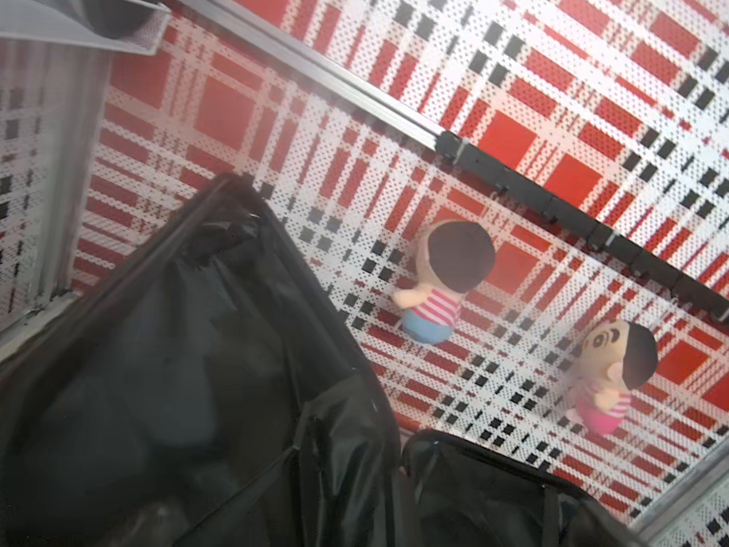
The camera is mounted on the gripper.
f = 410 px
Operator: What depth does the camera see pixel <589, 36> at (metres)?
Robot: ~0.526 metres.
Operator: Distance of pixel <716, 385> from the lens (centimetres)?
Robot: ~73.2 centimetres.
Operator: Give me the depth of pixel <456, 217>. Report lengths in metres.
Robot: ~0.630 metres.
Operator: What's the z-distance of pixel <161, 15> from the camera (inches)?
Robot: ~18.4 inches.
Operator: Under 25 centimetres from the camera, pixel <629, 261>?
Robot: No.
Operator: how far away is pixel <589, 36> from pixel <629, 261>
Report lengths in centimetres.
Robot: ~29.0 centimetres.
